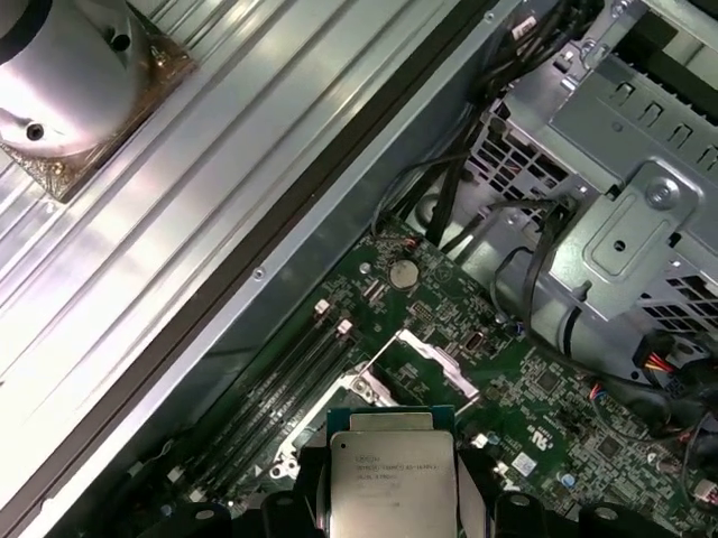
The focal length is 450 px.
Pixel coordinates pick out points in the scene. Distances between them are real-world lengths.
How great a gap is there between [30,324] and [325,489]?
0.330 meters

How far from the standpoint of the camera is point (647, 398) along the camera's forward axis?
31.2 centimetres

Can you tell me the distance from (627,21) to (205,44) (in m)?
0.315

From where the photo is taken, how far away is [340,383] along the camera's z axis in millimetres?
307

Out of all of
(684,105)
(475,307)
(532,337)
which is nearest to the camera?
(684,105)

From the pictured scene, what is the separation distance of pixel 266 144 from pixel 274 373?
0.183m

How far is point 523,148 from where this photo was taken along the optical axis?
255mm

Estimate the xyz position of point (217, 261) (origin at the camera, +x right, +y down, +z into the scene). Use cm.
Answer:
(-11.2, -1.1, 34.9)

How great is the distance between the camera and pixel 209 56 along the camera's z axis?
36.8cm

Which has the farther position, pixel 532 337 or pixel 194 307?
pixel 532 337

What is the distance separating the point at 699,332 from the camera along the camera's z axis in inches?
11.06

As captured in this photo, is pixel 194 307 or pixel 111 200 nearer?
pixel 194 307

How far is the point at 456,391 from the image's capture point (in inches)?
12.00

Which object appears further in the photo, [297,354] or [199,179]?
[199,179]

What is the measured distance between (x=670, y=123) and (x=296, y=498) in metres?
0.262

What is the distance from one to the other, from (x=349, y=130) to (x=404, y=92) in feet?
0.088

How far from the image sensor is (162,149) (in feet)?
1.184

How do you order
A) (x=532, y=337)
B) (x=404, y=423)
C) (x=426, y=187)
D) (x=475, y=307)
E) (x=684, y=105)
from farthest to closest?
(x=426, y=187), (x=475, y=307), (x=532, y=337), (x=684, y=105), (x=404, y=423)

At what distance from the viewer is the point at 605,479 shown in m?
0.294

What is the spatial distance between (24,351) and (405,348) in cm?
30.0

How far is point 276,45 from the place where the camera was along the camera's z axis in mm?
366

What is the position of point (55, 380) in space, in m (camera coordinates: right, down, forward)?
(-0.238, 0.083, 0.344)

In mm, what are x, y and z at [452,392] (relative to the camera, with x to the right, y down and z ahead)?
(64, 81, 305)
